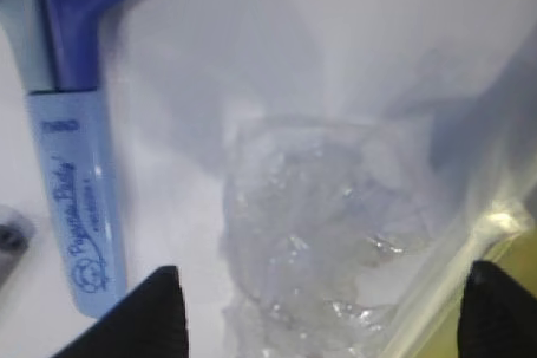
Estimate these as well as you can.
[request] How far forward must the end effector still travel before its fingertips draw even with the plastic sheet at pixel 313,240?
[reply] 1.8 in.
